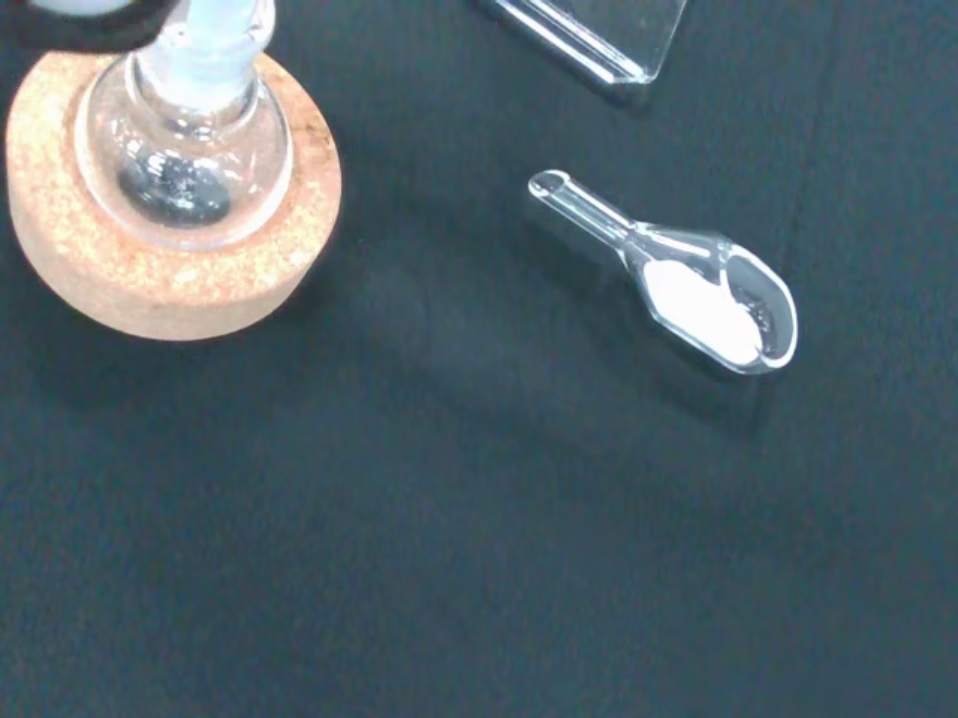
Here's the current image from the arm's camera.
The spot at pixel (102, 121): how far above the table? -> 36 mm
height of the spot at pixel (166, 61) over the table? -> 71 mm
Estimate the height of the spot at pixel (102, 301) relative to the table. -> 15 mm
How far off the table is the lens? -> 240 mm
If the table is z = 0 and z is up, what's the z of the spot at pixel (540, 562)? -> 0 mm
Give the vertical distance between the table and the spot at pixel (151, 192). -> 33 mm
